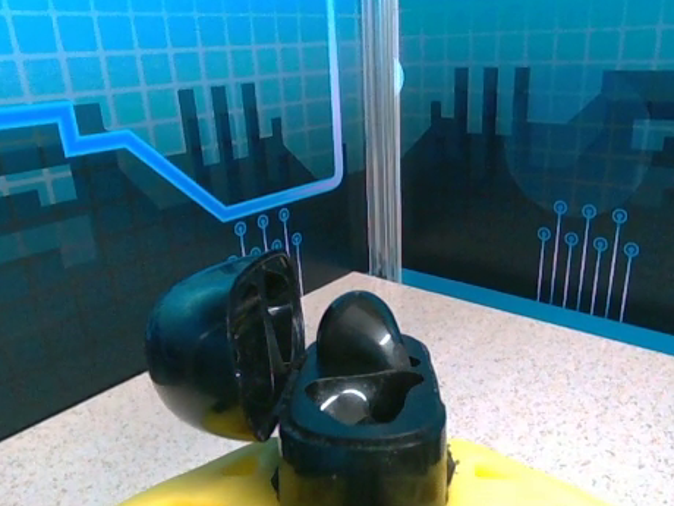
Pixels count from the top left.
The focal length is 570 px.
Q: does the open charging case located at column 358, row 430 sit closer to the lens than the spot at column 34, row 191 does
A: yep
